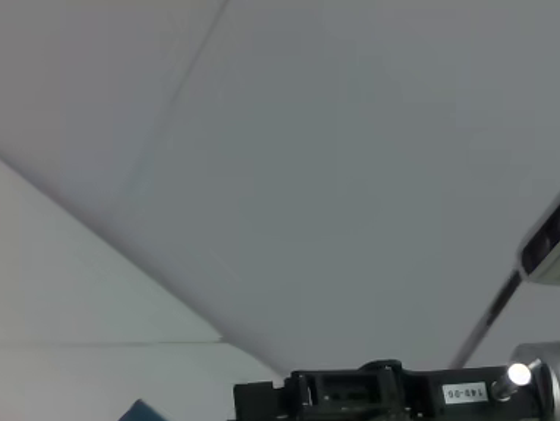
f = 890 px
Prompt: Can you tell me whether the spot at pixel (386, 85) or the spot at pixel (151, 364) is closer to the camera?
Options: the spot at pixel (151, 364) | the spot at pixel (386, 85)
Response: the spot at pixel (151, 364)

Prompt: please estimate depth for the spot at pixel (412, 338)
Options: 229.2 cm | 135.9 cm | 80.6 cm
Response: 80.6 cm

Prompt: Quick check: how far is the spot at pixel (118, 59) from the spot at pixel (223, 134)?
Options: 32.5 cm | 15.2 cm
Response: 15.2 cm

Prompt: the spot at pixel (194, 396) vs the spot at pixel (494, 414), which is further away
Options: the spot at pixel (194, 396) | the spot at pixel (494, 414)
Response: the spot at pixel (194, 396)

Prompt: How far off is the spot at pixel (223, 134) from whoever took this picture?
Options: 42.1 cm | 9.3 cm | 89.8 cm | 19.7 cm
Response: 89.8 cm

